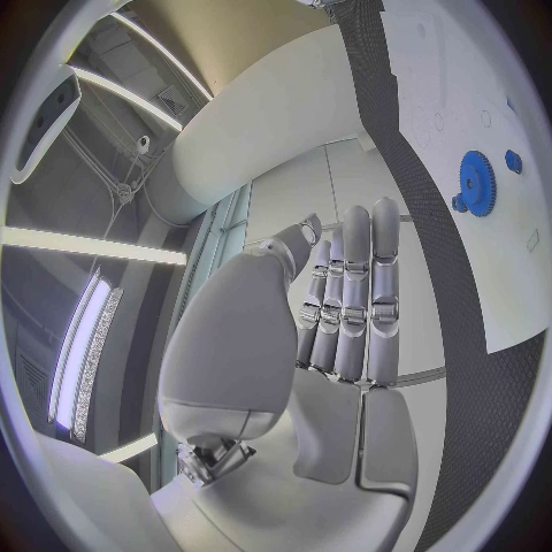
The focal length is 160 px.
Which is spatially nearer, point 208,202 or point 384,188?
point 384,188

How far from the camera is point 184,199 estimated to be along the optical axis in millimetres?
1597

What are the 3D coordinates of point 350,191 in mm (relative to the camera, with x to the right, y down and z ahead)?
(611, -600, 1186)

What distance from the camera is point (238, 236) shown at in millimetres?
1920

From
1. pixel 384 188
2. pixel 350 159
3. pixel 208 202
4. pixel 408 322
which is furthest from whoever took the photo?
pixel 208 202

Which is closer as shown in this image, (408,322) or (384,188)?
(408,322)

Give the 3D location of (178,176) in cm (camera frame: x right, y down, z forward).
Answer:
(-110.2, -89.3, 136.2)

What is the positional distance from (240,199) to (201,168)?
0.858m

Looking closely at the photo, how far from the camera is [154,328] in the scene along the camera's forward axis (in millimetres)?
1436

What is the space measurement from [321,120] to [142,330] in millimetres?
2444

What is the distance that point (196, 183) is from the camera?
4.715 feet

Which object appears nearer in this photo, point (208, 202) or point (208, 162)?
point (208, 162)

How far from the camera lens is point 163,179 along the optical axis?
1.410m

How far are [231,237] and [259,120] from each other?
123.6cm

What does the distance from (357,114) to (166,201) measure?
2.169 metres

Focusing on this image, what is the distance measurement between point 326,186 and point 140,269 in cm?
222.0

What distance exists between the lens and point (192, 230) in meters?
1.954

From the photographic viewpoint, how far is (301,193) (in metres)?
1.431

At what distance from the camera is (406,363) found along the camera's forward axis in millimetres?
671

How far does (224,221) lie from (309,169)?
1.309m

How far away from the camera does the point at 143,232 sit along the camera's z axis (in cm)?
149.5

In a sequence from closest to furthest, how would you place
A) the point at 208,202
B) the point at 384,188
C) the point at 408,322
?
the point at 408,322
the point at 384,188
the point at 208,202

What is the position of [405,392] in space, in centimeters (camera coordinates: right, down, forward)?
(71.6, 52.2, 61.8)
